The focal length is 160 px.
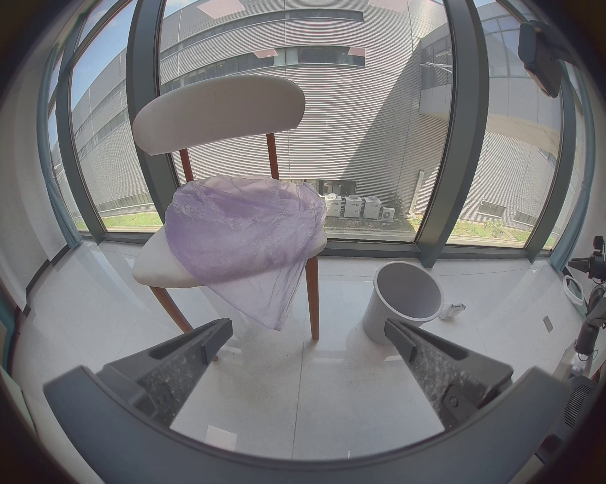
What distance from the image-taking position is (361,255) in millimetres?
866

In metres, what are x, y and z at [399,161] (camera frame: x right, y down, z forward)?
(0.443, -0.374, 0.647)

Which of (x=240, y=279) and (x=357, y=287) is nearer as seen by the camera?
(x=240, y=279)

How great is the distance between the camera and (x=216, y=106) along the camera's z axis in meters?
0.320

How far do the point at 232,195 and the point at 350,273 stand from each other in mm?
650

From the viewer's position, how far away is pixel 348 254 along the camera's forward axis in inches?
34.31

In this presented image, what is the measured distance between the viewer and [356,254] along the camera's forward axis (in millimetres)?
866

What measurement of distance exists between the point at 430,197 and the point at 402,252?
13.22 inches

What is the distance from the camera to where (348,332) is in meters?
0.551

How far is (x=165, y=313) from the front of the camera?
0.583 metres

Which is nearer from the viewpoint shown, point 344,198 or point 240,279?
point 240,279

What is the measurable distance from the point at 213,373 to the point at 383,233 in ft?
3.349

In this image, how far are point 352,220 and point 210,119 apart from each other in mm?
759

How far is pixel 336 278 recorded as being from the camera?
760mm

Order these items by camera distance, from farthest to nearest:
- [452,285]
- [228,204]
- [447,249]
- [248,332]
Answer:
[447,249], [452,285], [248,332], [228,204]

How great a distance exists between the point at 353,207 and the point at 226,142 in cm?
70.0

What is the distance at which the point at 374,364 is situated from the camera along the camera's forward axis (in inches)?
17.68

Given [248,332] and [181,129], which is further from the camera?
[248,332]

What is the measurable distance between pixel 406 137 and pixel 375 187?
27.4 cm

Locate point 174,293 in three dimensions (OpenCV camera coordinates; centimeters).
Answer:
(-64.1, 26.0, 66.9)

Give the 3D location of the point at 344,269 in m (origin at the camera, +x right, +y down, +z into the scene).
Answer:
(0.210, 0.138, 0.808)

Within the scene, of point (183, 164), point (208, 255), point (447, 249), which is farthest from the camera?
point (447, 249)

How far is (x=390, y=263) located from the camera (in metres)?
0.500
